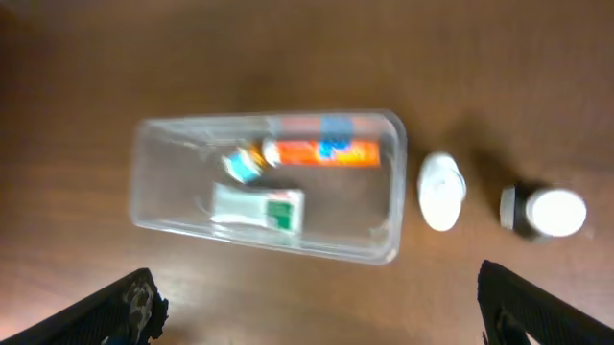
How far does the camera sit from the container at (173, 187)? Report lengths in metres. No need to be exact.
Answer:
It's about 0.49 metres away.
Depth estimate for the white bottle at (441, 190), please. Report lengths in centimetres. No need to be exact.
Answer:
Somewhere near 23 centimetres.
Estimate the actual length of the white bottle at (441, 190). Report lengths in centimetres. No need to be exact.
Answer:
My estimate is 7 centimetres.
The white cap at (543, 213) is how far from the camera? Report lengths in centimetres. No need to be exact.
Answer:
Looks like 21 centimetres.
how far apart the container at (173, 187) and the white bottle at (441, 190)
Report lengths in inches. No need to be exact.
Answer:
approx 16 inches
